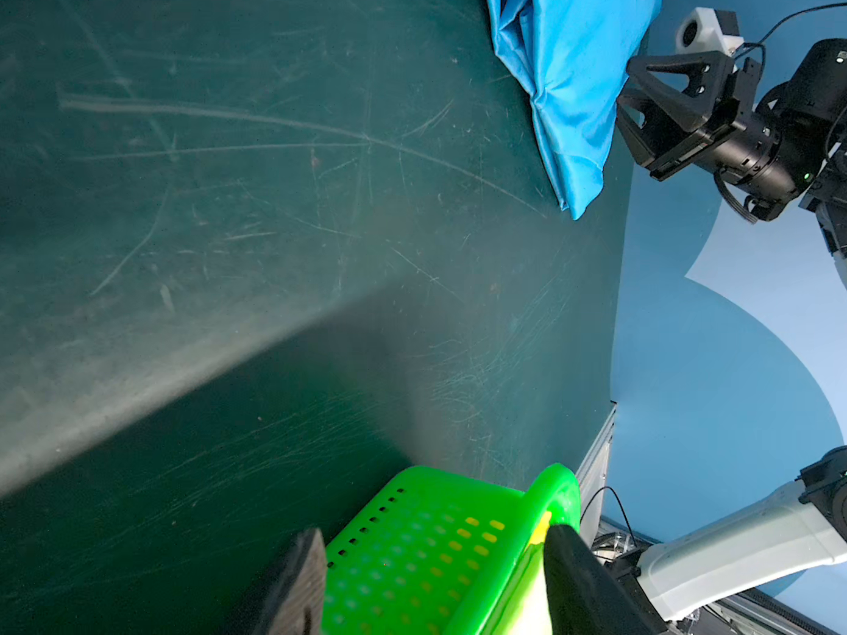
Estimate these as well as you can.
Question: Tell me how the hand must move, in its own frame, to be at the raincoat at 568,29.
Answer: right: 3.4 in, up: 4.2 in, forward: 9.8 in

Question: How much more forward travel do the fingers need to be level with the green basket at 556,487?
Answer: 3.0 in

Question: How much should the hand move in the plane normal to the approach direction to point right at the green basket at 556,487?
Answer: right: 2.3 in, down: 3.5 in

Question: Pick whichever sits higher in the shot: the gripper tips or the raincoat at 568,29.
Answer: the raincoat at 568,29

